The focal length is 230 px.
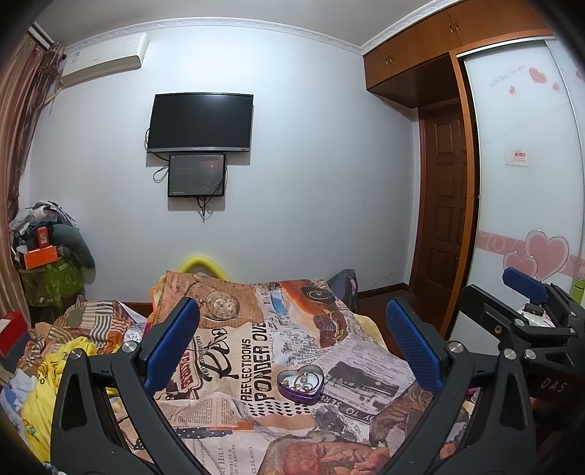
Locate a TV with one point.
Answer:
[200, 122]

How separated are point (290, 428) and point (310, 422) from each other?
41 millimetres

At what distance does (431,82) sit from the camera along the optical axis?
127.5 cm

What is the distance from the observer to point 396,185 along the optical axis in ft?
6.693

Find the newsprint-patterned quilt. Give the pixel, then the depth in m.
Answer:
(255,351), 0.518 m

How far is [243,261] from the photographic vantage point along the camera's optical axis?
1.645 meters

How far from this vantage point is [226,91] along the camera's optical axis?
1.370 metres

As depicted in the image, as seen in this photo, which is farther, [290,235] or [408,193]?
[408,193]

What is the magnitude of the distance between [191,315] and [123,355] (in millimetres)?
47

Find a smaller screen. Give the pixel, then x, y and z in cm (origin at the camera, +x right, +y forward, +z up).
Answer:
(197, 175), at (-63.6, 136.0, 40.1)

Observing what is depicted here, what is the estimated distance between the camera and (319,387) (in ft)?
1.225

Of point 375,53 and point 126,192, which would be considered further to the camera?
point 375,53

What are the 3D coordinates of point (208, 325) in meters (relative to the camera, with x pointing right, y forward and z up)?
(-0.274, 0.654, -0.294)

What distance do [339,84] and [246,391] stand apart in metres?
2.161

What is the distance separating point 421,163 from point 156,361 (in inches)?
98.74

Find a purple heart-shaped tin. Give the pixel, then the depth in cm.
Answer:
(301, 383), 40.4 cm

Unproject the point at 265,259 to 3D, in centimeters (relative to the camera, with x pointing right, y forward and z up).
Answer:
(-20.6, 170.3, -18.3)

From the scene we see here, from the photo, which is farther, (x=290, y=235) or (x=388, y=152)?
(x=388, y=152)

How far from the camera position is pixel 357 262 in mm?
2011

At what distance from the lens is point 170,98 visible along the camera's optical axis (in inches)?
46.45

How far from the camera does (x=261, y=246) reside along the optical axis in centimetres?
167.3
